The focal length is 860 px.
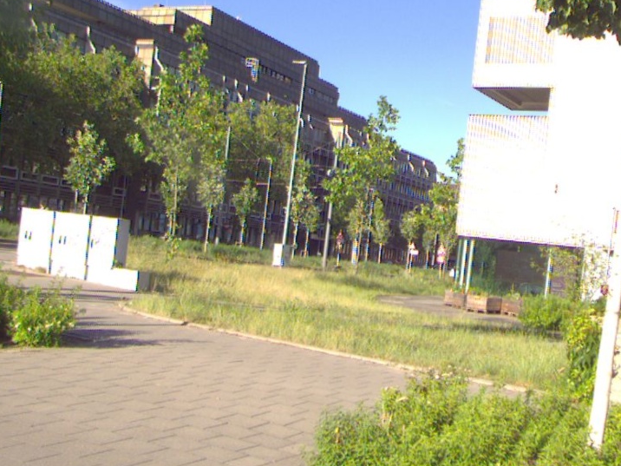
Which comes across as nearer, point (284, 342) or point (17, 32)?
point (17, 32)

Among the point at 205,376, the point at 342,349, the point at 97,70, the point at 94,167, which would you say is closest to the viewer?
the point at 205,376

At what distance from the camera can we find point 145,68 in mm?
81615

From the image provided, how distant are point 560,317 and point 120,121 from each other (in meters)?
63.7

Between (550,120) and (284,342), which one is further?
(550,120)

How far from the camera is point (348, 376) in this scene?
8.97m

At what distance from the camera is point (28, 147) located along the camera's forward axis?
80.6 metres

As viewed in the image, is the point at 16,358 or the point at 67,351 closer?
the point at 16,358

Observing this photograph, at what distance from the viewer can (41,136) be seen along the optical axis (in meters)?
70.3

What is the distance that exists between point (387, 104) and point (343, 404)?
3162 cm

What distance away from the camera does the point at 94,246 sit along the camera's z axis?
63.9ft

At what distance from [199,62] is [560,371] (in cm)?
1899

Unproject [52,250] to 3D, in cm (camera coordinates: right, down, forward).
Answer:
(-591, 41, 2031)

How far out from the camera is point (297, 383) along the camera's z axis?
27.2 ft

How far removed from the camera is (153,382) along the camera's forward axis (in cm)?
759

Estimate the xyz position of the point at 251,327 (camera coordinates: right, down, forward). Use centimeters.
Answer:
(-80, 126, 1174)

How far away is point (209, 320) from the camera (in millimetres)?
12233

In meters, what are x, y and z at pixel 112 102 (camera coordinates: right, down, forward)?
(-17.70, -11.21, 79.38)

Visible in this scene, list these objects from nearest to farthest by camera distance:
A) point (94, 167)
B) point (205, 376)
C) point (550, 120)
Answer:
point (205, 376) → point (550, 120) → point (94, 167)

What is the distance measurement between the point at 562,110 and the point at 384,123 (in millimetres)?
8100

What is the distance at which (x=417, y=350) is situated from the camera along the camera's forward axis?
11.5m

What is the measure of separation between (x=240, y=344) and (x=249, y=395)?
325cm

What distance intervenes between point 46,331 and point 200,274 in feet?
53.7
